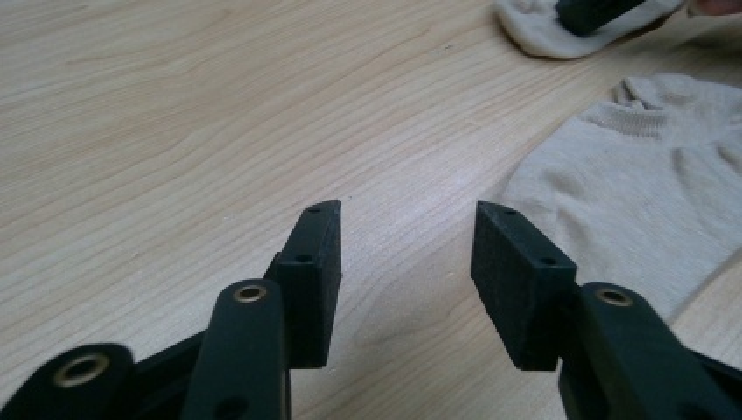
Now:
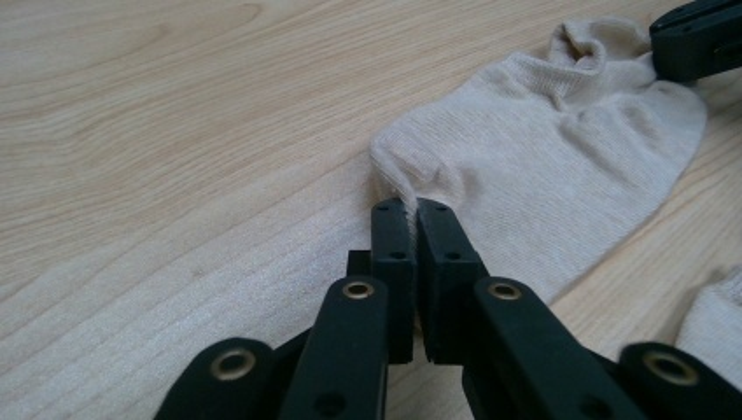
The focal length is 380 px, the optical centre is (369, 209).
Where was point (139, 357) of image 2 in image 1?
[247, 165]
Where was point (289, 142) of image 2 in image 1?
[316, 65]
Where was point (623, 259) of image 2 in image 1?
[527, 109]
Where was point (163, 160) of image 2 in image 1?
[242, 79]
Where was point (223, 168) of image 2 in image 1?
[278, 81]
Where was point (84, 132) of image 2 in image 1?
[193, 69]
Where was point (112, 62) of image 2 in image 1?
[200, 32]
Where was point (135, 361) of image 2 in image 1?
[246, 167]
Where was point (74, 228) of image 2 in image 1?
[200, 114]
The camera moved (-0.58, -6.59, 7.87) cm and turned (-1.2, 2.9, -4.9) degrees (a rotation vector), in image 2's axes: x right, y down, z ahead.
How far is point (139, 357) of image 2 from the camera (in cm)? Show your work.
In image 1: (247, 165)
Lens distortion: small
Corrected for the turn = (247, 165) rotated by (1.2, -2.9, 4.9) degrees = (230, 145)
Disparity in y = 145 − 357 = -212 px
Pixels from centre = 145 − 209 = -64 px
Depth = (focal length × move down − pixels from centre × move ahead) / disparity = (380 × (-6.59) − (-64) × 7.87) / (-212) = (-2504.2 − (-503.68)) / (-212) = -2000.52 / (-212) = 9.4 cm
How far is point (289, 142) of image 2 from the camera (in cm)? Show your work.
In image 1: (316, 65)
Lens distortion: small
Corrected for the turn = (316, 65) rotated by (1.2, -2.9, 4.9) degrees = (309, 50)
Disparity in y = 50 − 142 = -92 px
Pixels from centre = 50 − 209 = -159 px
Depth = (focal length × move down − pixels from centre × move ahead) / disparity = (380 × (-6.59) − (-159) × 7.87) / (-92) = (-2504.2 − (-1251.33)) / (-92) = -1252.87 / (-92) = 13.6 cm
